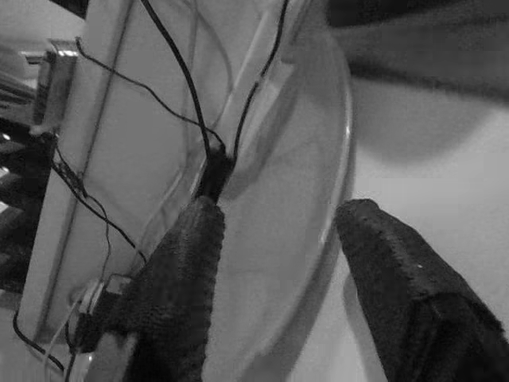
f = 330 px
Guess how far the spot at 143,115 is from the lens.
445 millimetres
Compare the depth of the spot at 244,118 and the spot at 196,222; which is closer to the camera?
the spot at 196,222
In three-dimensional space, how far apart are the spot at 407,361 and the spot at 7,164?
648 millimetres
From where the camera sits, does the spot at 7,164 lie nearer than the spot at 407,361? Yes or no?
no
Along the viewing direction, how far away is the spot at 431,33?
123 millimetres
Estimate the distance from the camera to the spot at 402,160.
114 millimetres
